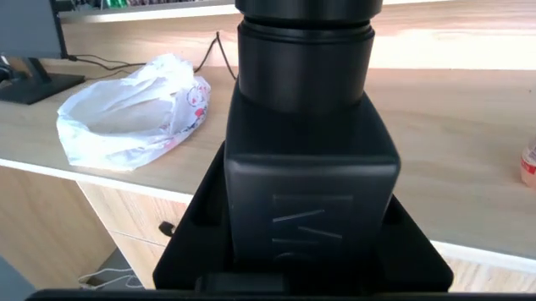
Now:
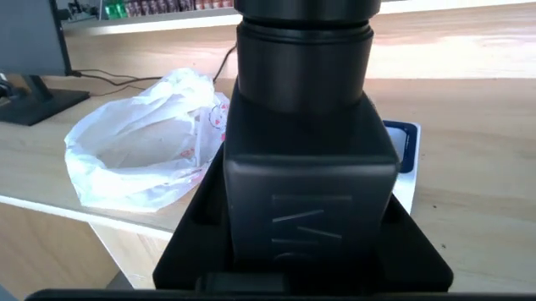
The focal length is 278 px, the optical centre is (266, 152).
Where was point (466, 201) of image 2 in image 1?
hidden
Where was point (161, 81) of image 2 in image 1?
[147, 65]
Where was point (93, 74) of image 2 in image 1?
[88, 59]
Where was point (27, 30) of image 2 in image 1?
[27, 16]
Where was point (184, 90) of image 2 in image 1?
[167, 74]
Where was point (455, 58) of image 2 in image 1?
[414, 50]
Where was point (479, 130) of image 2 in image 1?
[420, 111]
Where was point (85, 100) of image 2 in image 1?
[81, 83]
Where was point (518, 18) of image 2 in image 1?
[465, 14]
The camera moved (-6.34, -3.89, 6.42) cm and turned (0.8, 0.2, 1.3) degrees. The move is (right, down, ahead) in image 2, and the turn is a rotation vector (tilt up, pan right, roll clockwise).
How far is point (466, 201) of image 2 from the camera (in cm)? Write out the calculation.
In image 1: hidden, so can't triangulate
Depth ≈ 32.9 cm
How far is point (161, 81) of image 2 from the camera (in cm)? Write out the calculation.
In image 1: (147, 65)
Lens distortion: small
Corrected for the turn = (147, 65) rotated by (-0.8, -0.2, -1.3) degrees = (144, 72)
Shift in x = 144 − 161 = -17 px
Pixels from centre = 144 − 266 = -122 px
Depth = (focal length × move right − pixels from centre × move ahead) / shift = (278 × (-6.34) − (-122) × 6.42) / (-17) = (-1762.52 − (-783.24)) / (-17) = -979.28 / (-17) = 57.6 cm
